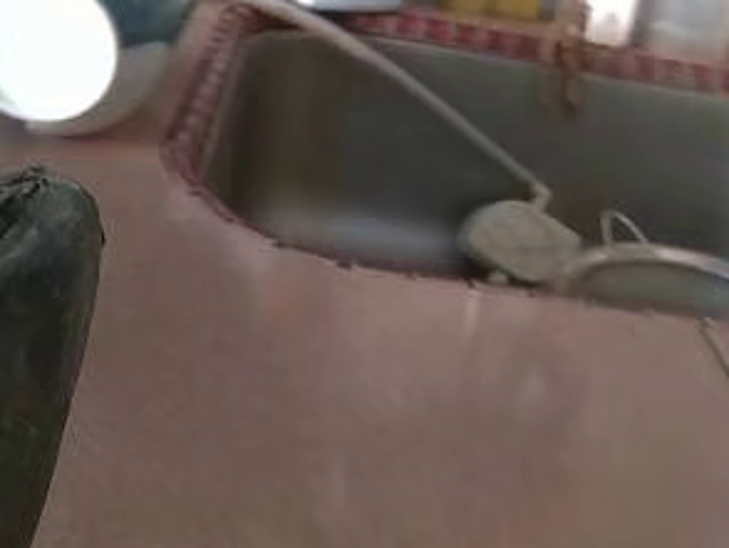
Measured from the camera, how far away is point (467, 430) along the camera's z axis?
0.252 metres

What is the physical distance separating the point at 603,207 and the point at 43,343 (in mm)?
599

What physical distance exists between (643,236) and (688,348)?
0.365 metres

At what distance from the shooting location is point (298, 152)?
0.616m

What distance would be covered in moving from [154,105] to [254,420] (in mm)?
205

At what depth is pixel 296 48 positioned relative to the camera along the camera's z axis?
583 millimetres

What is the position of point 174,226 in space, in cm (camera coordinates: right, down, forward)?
(-6.0, -1.5, 31.7)

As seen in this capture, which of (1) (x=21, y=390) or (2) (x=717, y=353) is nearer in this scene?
(1) (x=21, y=390)

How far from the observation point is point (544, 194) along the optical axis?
64.0cm

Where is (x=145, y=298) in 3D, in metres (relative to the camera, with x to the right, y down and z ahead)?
(-0.060, 0.007, 0.277)

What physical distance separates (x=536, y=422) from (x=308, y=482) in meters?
0.066

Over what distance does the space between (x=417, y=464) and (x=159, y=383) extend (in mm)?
65

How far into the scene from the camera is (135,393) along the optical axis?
0.241 meters

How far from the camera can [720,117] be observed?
62.7cm

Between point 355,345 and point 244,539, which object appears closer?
point 244,539

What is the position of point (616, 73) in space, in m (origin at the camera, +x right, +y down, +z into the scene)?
(0.157, -0.125, 0.620)

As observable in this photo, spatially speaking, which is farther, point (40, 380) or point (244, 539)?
point (244, 539)

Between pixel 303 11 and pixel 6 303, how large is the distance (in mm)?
521

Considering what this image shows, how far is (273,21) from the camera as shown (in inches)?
22.80

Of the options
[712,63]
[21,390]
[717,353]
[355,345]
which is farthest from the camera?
[712,63]

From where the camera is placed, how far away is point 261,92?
580 millimetres

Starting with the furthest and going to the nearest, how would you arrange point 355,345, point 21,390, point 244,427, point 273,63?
point 273,63
point 355,345
point 244,427
point 21,390

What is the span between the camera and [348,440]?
0.240 metres
